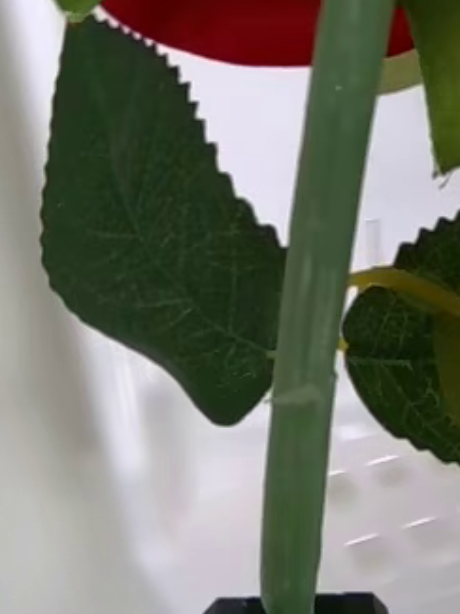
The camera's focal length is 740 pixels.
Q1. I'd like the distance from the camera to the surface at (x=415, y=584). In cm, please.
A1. 27.5 centimeters

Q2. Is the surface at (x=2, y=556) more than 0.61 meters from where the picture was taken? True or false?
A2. False

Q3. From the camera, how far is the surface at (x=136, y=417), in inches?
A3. 11.0 inches

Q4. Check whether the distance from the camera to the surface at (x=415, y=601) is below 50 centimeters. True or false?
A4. True

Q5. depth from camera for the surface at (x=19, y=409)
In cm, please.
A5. 30.6 centimeters

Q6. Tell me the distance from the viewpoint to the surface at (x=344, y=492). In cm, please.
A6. 31.7 centimeters

